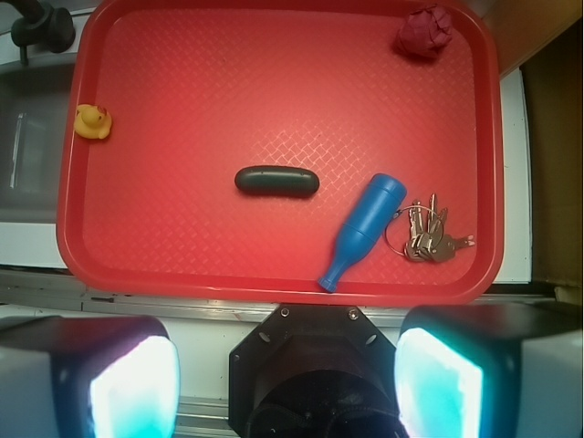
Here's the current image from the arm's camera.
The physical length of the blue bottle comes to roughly 0.110 m.
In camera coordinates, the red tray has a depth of 0.291 m.
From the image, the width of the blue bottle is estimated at 0.031 m.
